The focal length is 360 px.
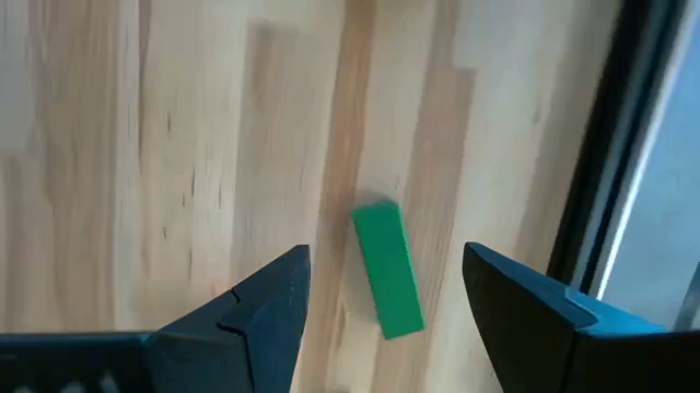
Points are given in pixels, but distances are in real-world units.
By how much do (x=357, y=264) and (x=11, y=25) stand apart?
19.9 cm

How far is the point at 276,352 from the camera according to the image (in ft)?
0.245

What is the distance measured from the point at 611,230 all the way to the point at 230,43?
0.777ft

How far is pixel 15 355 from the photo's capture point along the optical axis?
0.118ft

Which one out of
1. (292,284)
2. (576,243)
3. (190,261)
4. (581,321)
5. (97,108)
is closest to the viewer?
(581,321)

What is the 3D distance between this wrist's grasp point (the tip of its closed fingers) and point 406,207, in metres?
0.096

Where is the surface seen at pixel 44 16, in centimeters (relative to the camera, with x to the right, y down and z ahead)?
(-14.0, -8.0, 15.7)

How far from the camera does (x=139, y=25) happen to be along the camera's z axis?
0.162 meters

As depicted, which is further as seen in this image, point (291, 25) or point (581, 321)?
point (291, 25)

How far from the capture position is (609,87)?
196 millimetres

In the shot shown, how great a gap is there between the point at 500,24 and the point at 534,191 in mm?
96

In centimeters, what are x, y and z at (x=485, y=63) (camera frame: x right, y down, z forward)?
(6.8, -7.0, 18.7)

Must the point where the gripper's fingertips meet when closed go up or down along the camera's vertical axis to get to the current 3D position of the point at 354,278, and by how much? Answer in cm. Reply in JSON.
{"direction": "down", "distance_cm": 3.0}

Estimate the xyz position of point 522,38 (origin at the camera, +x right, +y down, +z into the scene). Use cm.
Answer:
(8.7, -8.4, 18.6)

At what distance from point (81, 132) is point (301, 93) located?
0.108m

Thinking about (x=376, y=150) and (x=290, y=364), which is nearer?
(x=290, y=364)

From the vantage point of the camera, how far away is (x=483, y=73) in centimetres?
18.9

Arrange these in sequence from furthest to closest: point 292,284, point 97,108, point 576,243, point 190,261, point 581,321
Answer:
point 576,243, point 190,261, point 97,108, point 292,284, point 581,321

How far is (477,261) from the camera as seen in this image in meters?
0.094

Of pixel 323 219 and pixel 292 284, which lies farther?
pixel 323 219

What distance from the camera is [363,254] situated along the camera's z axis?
0.630 feet

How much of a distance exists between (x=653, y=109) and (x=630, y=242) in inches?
3.29

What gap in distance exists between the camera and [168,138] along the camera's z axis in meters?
0.176

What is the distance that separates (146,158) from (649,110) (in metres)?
0.268

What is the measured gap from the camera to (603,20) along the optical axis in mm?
190

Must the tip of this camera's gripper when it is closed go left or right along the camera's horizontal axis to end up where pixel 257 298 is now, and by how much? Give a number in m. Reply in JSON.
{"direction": "left", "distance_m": 0.030}

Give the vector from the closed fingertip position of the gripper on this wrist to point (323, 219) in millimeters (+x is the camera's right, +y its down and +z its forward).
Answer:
(-29, -5, 89)
